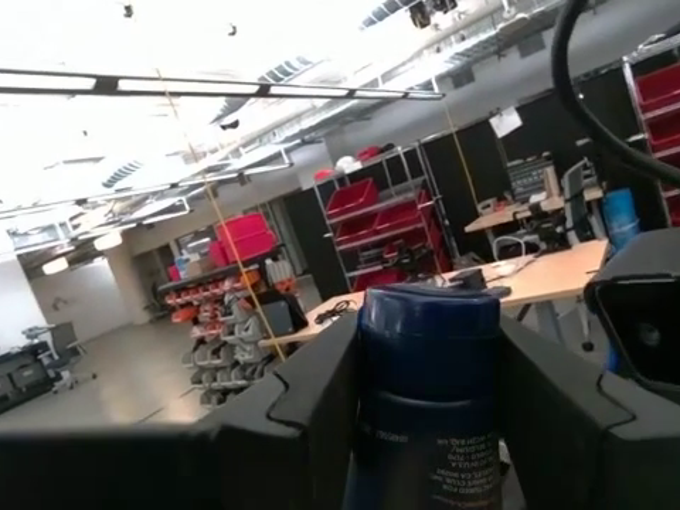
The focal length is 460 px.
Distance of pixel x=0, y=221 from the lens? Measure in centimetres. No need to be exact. 521 cm
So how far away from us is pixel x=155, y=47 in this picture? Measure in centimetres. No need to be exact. 354 cm
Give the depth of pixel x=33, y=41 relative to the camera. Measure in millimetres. 3035 mm
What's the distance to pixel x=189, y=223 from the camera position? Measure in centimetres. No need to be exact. 579 cm
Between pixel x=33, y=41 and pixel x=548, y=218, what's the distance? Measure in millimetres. 3296 mm
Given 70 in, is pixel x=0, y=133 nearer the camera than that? nope
